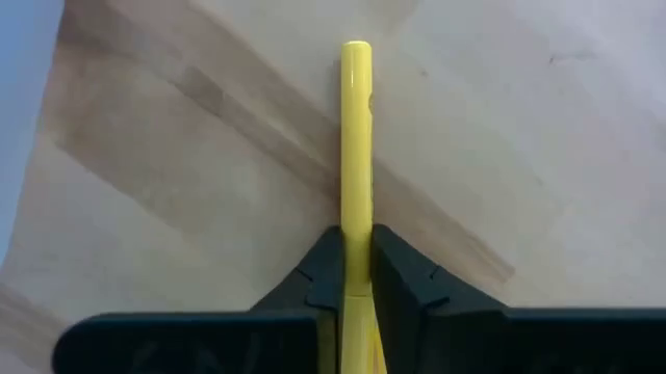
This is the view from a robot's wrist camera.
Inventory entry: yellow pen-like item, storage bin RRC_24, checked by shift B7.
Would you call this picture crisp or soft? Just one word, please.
Soft

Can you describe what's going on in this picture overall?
A slim yellow, pen-like object sits between the two black fingers of a gripper. Behind it is a pale wooden-looking surface with darker brown bands running diagonally. Part of something pale bluish-white shows along the left edge.

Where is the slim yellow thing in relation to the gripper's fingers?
The slim yellow thing is between the two black gripper fingers.

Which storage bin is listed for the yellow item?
Bin RRC_24

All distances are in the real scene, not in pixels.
Now find how far point (407, 117) is from point (58, 295). Roughly is fine. Answer in a sentence.
That's roughly 11 cm.

